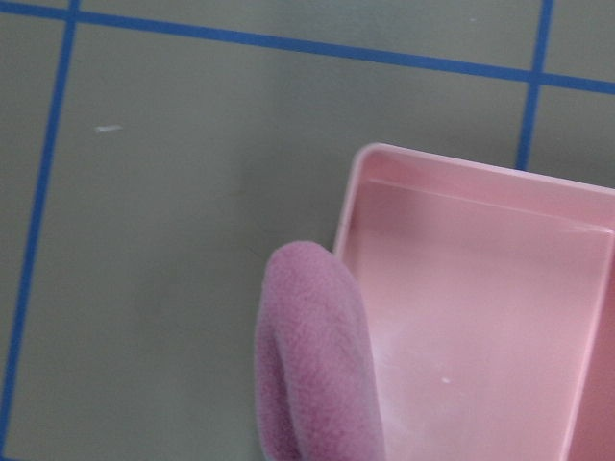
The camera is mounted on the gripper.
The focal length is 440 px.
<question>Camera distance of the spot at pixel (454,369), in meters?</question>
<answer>The depth is 0.380 meters.</answer>
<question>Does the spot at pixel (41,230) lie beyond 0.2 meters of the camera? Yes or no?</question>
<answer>Yes.</answer>
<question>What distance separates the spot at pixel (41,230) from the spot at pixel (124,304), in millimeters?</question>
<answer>The distance is about 99 millimeters.</answer>
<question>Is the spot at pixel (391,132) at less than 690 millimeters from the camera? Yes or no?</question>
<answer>Yes.</answer>
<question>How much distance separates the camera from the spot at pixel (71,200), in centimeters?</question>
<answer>It's 39.0 centimeters away.</answer>
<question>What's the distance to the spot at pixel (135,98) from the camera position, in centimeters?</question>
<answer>I'd estimate 38.7 centimeters.</answer>
